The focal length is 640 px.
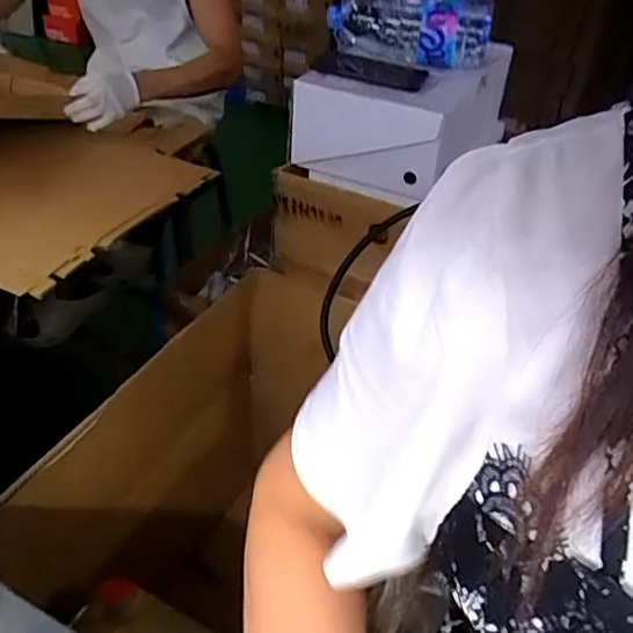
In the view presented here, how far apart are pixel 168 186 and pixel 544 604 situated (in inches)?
39.25

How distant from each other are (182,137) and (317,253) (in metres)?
0.365

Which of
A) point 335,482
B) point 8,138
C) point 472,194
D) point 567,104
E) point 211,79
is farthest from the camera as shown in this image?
point 567,104

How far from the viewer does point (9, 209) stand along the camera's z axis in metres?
1.019

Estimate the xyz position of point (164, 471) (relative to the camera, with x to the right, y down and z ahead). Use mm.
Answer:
(-260, 264, 1099)

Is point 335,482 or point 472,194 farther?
point 335,482

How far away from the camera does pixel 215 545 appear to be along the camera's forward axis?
1384 millimetres

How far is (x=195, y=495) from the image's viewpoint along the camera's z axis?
1231 millimetres

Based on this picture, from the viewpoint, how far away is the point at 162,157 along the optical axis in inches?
43.49

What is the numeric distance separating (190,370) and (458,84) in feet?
1.942

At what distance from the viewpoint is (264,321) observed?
111.6cm

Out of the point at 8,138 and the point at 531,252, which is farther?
the point at 8,138

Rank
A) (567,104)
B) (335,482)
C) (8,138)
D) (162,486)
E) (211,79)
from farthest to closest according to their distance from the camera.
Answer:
1. (567,104)
2. (211,79)
3. (162,486)
4. (8,138)
5. (335,482)

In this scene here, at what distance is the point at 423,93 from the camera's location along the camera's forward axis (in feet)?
2.952

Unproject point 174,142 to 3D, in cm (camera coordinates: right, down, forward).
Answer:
(-25.4, -31.3, 115.4)

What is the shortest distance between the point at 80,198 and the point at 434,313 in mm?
934

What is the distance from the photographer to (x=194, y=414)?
1.121 meters

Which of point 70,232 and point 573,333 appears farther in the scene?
point 70,232

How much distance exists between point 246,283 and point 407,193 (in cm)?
30.7

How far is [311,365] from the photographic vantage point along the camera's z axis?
1206mm

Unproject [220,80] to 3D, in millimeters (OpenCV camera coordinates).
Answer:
(-190, -468, 1278)

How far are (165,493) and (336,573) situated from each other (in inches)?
35.80

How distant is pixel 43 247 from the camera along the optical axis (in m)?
1.067
